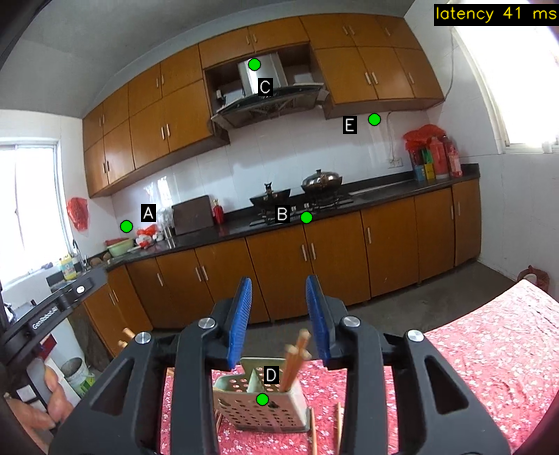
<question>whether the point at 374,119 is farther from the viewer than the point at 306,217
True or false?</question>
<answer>True.</answer>
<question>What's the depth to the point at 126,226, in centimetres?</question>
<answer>Roughly 208 cm.</answer>
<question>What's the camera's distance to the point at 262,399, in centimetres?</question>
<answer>Roughly 20 cm.</answer>
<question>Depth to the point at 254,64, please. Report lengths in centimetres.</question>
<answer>Roughly 138 cm.</answer>
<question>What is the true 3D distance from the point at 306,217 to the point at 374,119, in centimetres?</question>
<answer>Roughly 125 cm.</answer>
